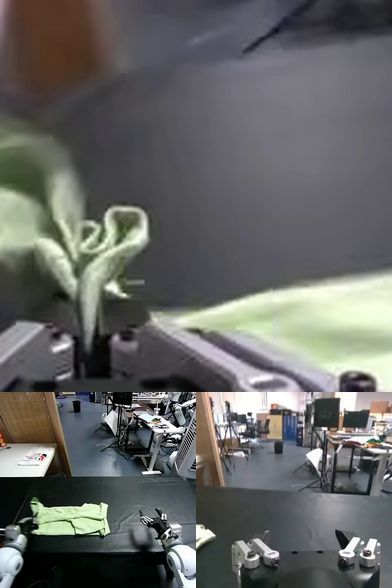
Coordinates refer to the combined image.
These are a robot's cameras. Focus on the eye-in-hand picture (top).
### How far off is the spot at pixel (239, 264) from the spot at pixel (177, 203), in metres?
0.071 m

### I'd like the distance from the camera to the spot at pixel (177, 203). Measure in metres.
0.462 m

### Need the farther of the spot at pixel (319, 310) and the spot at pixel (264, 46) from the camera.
the spot at pixel (264, 46)

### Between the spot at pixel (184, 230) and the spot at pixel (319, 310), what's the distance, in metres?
0.103 m

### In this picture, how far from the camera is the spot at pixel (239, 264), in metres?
0.408 m

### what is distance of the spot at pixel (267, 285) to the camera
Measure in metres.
0.393 m

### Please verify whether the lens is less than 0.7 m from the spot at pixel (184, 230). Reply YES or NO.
YES

